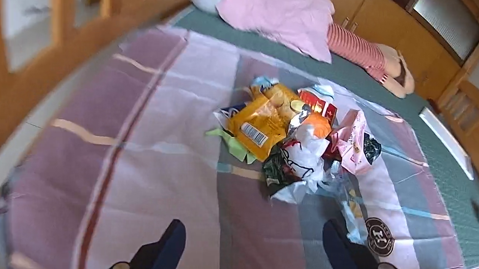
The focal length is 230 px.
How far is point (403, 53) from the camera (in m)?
1.265
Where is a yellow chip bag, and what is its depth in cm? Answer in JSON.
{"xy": [258, 127], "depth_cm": 32.0}
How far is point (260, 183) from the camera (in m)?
0.340
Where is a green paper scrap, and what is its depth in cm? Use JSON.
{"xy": [236, 149], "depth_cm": 34.6}
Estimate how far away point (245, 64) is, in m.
0.567
